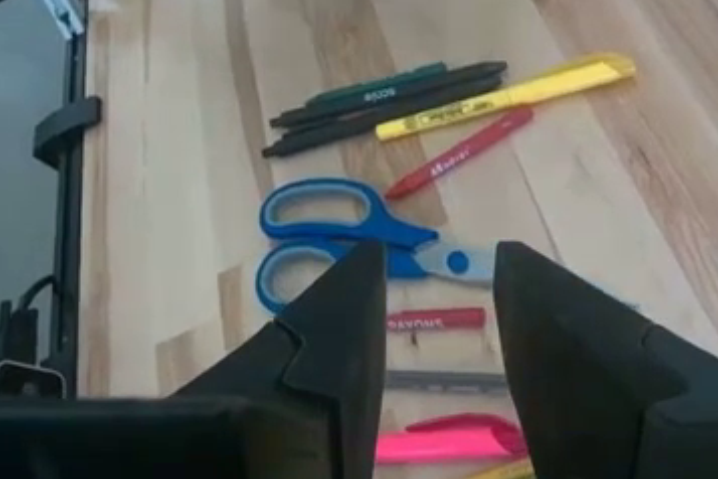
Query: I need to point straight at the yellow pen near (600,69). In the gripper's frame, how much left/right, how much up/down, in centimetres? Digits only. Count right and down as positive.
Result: [10.0, 2.0]
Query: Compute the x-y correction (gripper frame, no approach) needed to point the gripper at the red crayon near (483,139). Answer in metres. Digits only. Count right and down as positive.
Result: [0.043, 0.057]
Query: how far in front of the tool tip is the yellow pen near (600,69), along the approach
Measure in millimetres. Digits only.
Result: 225
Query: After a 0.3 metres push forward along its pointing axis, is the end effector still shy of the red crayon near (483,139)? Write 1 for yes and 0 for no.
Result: 0
